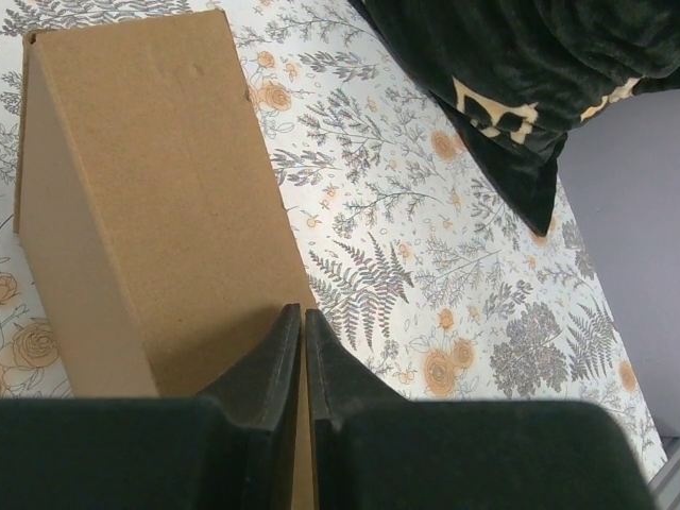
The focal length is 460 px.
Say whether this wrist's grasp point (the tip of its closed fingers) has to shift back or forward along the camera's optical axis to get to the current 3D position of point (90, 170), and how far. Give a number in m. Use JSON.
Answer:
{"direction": "back", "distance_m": 0.026}

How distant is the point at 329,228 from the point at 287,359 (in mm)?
316

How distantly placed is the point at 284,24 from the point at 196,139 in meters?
0.366

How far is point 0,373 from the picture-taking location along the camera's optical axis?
24.1 centimetres

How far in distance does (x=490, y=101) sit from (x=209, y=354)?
51.0cm

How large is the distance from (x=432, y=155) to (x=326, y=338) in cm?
45.3

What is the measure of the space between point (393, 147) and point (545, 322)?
0.285m

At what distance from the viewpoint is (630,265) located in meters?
0.702

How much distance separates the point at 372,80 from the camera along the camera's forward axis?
50.7 cm

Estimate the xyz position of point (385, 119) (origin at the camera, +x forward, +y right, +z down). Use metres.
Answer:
(0.500, 0.048, -0.146)

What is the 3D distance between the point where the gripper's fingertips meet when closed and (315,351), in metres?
0.045

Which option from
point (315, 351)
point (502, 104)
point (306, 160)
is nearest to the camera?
point (315, 351)

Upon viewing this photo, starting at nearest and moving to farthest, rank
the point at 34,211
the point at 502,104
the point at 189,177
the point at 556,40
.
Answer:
the point at 189,177
the point at 34,211
the point at 556,40
the point at 502,104

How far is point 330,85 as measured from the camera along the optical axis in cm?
46.6

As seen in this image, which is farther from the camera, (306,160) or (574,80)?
(574,80)

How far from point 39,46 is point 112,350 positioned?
0.097 metres

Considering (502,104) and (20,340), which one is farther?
(502,104)

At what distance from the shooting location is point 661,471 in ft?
2.045

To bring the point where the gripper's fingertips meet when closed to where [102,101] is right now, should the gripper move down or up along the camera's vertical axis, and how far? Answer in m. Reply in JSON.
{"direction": "up", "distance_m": 0.064}

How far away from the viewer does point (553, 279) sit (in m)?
0.605

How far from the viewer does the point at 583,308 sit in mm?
628

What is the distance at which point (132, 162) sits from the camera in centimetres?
12.8

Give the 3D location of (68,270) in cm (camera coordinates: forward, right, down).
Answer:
(17.2, -10.7, 0.6)

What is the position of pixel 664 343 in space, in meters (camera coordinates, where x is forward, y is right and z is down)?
(0.691, 0.472, 0.130)

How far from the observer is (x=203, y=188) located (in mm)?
139

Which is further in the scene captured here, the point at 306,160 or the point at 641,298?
the point at 641,298

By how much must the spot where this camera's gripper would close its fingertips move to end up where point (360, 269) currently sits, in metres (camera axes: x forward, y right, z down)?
(0.270, 0.030, -0.007)
